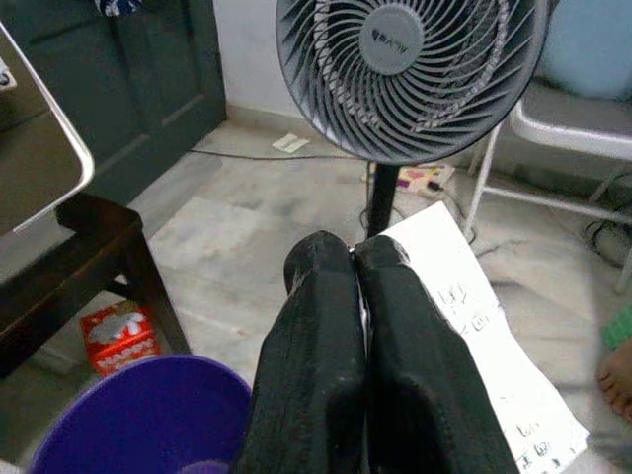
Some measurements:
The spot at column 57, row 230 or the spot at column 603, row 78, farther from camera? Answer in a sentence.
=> The farther one is the spot at column 603, row 78.
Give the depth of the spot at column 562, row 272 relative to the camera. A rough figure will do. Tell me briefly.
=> Looks like 1064 mm.
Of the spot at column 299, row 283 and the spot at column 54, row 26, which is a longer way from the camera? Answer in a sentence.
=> The spot at column 54, row 26, it's more distant.
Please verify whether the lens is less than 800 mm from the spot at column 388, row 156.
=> yep
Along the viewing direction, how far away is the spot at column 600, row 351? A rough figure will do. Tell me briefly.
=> 903 mm, roughly.
